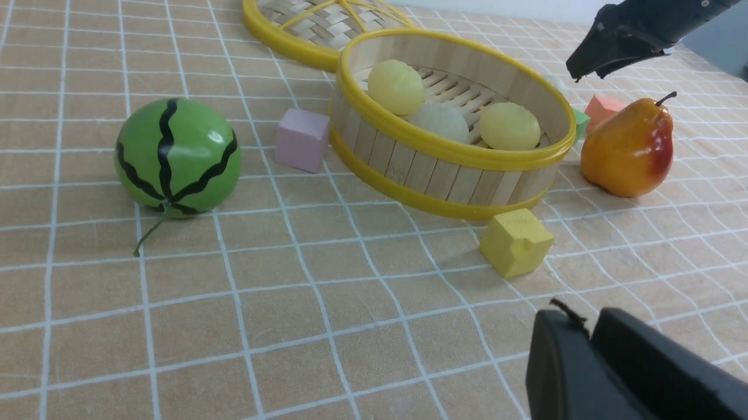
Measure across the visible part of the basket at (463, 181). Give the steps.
Actual size ≈ 19.5 cm
Edge pixels: (336, 89), (559, 163)
Size in the image = sqrt((559 - 336)^2 + (163 - 89)^2) = 235 px
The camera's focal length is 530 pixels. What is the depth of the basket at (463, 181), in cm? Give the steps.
Distance from the camera = focal length * actual size / size in the image = 530 * 19.5 / 235 = 44.0 cm
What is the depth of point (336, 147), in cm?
45.8
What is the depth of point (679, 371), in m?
0.091
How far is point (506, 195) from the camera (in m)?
0.427
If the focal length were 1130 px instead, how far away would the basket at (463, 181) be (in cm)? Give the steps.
Distance from the camera = focal length * actual size / size in the image = 1130 * 19.5 / 235 = 93.8 cm
